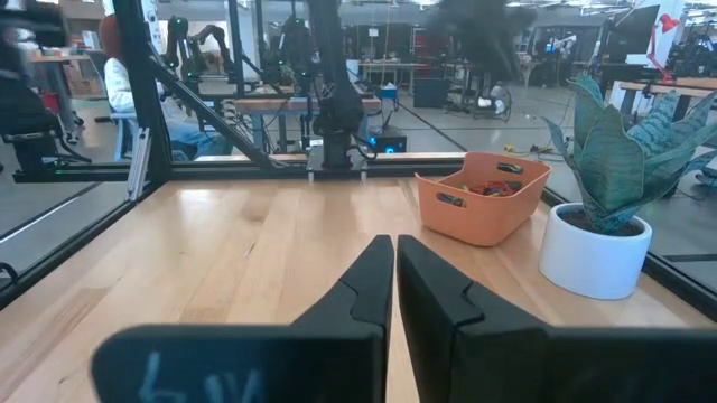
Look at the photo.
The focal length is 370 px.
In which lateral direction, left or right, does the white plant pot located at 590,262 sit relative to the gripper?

The answer is right.

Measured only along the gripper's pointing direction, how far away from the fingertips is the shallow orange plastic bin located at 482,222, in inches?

About 13.2 in.

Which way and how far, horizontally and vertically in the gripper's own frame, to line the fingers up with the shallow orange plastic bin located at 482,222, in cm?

Shift 15.1 cm right and 13.6 cm down.

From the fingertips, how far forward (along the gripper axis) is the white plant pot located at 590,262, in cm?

About 22.7 cm, forward only.

